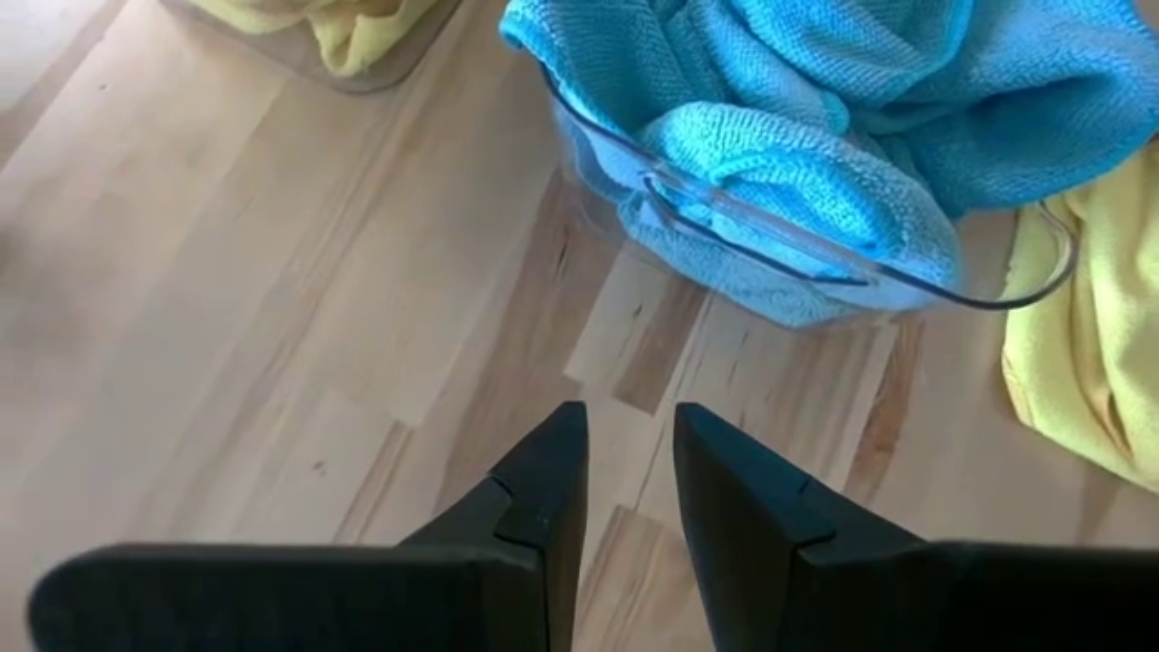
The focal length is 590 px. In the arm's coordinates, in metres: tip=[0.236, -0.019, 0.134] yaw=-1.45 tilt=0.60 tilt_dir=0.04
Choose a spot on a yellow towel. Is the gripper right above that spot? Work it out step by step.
Yellow towel: pixel (1080, 352)
Spot straight below the gripper: (590, 460)
Gap right in the image ≈ 0.217 m
Gap up in the image ≈ 0.047 m
Image right, in the arm's axes = (cos(yaw), sin(yaw)) = (cos(-1.45), sin(-1.45)) = (0.121, -0.993)
Image up, in the arm's axes = (-sin(yaw), cos(yaw)) = (0.993, 0.121)
Move = gap right × image right + gap up × image up = 0.217 × (0.121, -0.993) + 0.047 × (0.993, 0.121) = (0.073, -0.210) m
New position = tip + move = (0.236, -0.019) + (0.073, -0.210) = (0.309, -0.229) m
Distance to move = √(0.073² + (-0.210)²) = 0.222 m
Lined up (within 0.02 m)? 0.222 ≥ 0.02, so no
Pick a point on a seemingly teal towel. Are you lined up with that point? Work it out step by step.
Seemingly teal towel: pixel (779, 78)
Spot straight below the gripper: (590, 460)
Gap right in the image ≈ 0.049 m
Gap up in the image ≈ 0.108 m
Image right, in the arm's axes = (cos(yaw), sin(yaw)) = (cos(-1.45), sin(-1.45)) = (0.121, -0.993)
Image up, in the arm's axes = (-sin(yaw), cos(yaw)) = (0.993, 0.121)
Move = gap right × image right + gap up × image up = 0.049 × (0.121, -0.993) + 0.108 × (0.993, 0.121) = (0.113, -0.036) m
New position = tip + move = (0.236, -0.019) + (0.113, -0.036) = (0.349, -0.055) m
Distance to move = √(0.113² + (-0.036)²) = 0.119 m
Lined up (within 0.02 m)? 0.119 ≥ 0.02, so no
